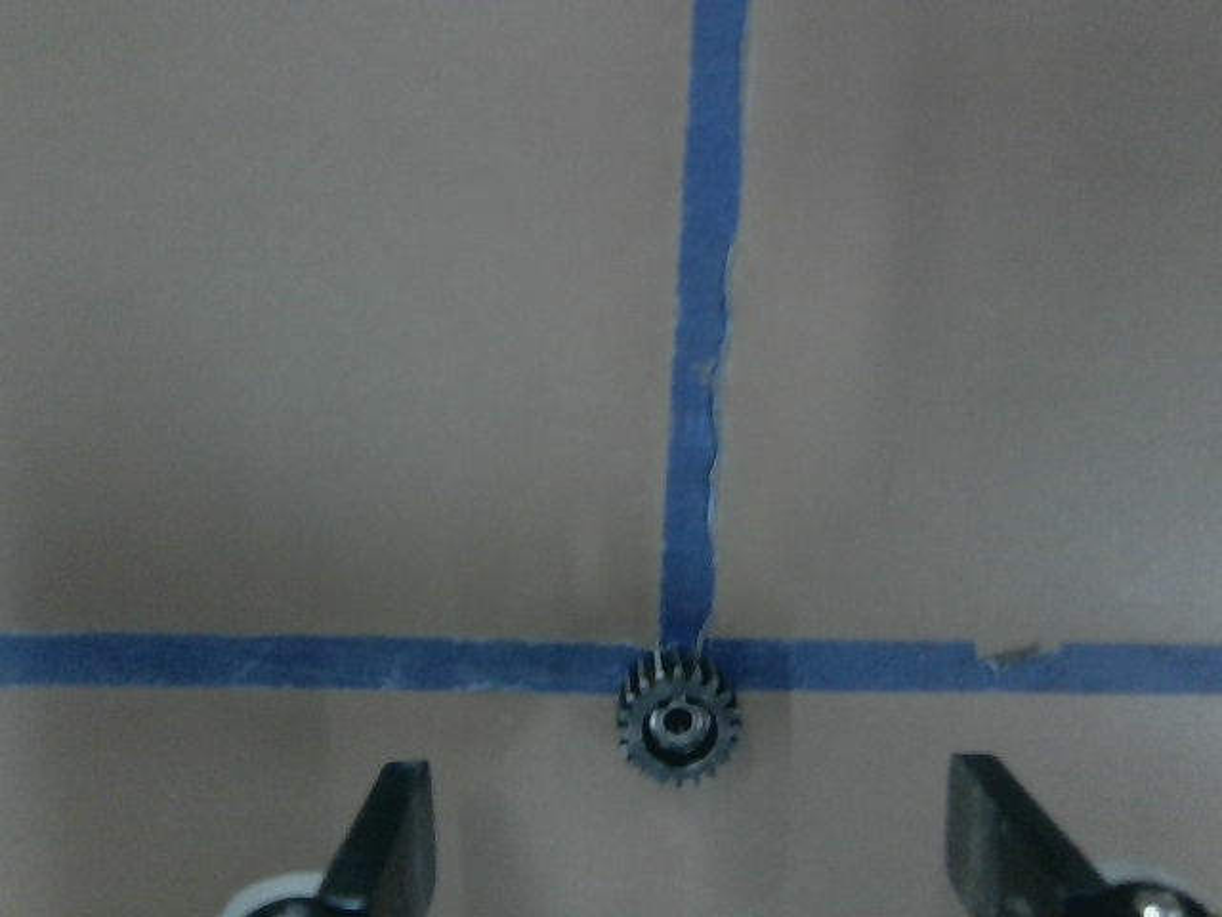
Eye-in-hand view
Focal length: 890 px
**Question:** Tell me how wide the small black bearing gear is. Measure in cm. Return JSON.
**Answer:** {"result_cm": 2.2}

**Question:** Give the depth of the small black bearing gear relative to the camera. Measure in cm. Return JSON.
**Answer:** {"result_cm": 16.0}

